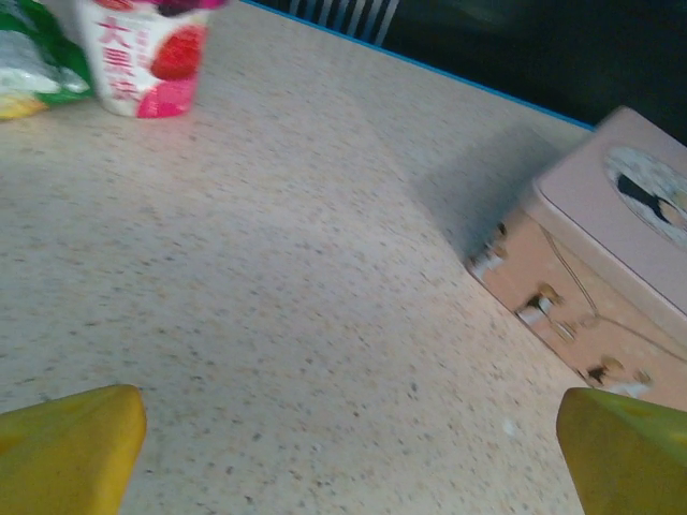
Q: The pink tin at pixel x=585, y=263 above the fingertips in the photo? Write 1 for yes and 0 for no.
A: 1.
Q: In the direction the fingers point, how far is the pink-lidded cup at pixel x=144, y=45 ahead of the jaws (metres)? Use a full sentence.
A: Only counting the approach direction, the pink-lidded cup at pixel x=144, y=45 is forward of the fingertip plane by 0.216 metres.
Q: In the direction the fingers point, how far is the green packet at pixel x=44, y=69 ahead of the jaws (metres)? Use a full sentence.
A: Only counting the approach direction, the green packet at pixel x=44, y=69 is forward of the fingertip plane by 0.218 metres.
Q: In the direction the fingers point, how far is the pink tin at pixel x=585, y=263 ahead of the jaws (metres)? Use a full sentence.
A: Only counting the approach direction, the pink tin at pixel x=585, y=263 is forward of the fingertip plane by 0.159 metres.
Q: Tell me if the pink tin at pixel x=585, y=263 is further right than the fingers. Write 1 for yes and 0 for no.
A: 1
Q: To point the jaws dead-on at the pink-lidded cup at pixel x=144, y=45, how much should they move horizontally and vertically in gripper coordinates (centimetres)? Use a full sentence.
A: In the end effector's frame, pointing the fingers straight at the pink-lidded cup at pixel x=144, y=45 calls for a shift of 12.8 centimetres left and 7.3 centimetres up.
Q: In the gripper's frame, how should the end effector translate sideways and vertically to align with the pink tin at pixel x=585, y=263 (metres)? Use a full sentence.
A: In gripper coordinates, pointing the fingers straight at the pink tin at pixel x=585, y=263 calls for a shift of 0.144 metres right and 0.046 metres down.
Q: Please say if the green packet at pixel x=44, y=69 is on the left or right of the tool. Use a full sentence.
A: With the gripper as reference, the green packet at pixel x=44, y=69 sits to the left.
